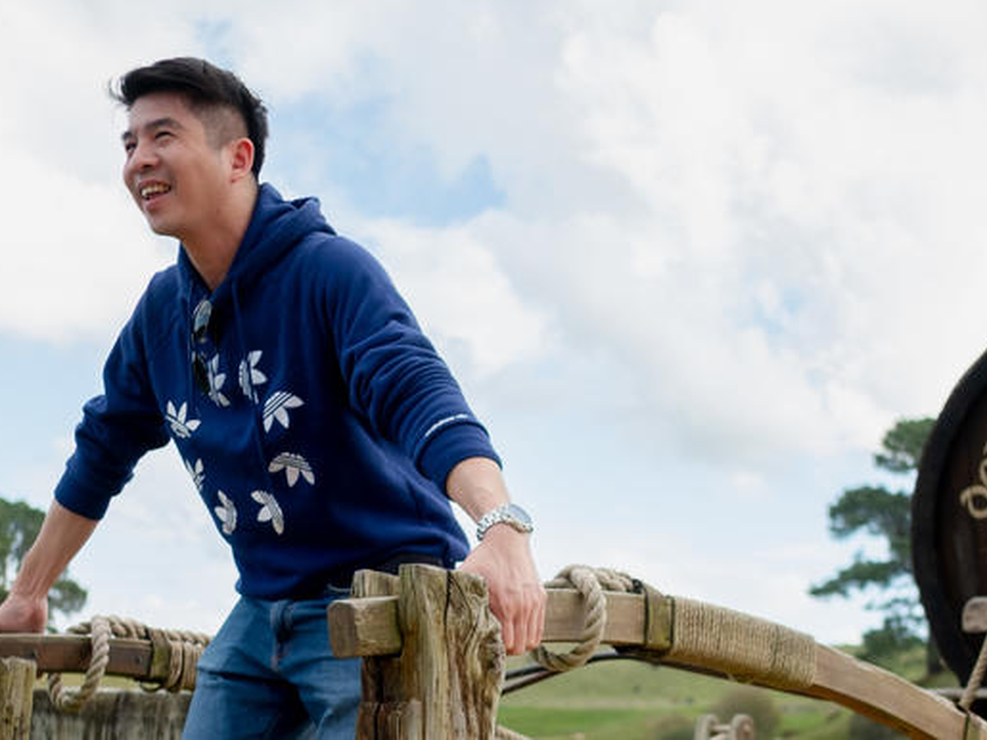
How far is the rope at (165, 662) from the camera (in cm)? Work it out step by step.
Edge pixels: (47, 677), (206, 647)
Actual size ≈ 33.5 cm
Apparent size = √((206 - 47)² + (677 - 647)²) = 162 px
Focal length ≈ 1560 px
Distance from the camera = focal length · actual size / apparent size = 1560 · 33.5 / 162 = 322.6 cm
